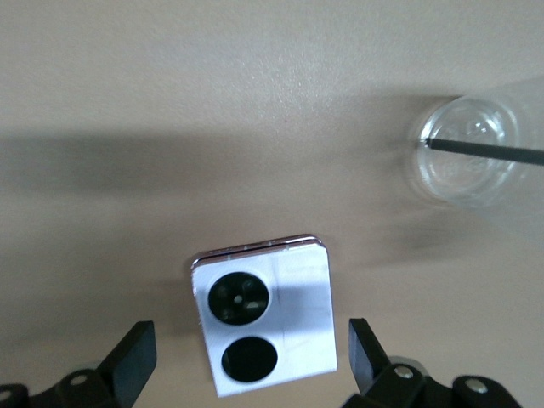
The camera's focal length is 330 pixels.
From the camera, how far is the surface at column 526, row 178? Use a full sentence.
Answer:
The camera depth at the surface at column 526, row 178 is 0.199 metres.
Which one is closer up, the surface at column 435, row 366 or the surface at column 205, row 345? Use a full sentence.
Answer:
Comparing the surface at column 435, row 366 with the surface at column 205, row 345, the nearer to the camera is the surface at column 205, row 345.
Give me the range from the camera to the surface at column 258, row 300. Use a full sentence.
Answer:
The camera is separated from the surface at column 258, row 300 by 0.179 metres.
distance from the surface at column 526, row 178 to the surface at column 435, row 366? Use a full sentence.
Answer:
distance from the surface at column 526, row 178 to the surface at column 435, row 366 is roughly 0.140 metres
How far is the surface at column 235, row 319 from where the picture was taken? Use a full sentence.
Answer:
The estimated depth of the surface at column 235, row 319 from the camera is 0.180 metres.
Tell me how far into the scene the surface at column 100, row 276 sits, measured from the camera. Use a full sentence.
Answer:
The distance between the lens and the surface at column 100, row 276 is 0.177 metres.
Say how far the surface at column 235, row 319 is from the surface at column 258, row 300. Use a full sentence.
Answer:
The actual distance between the surface at column 235, row 319 and the surface at column 258, row 300 is close to 0.017 metres.
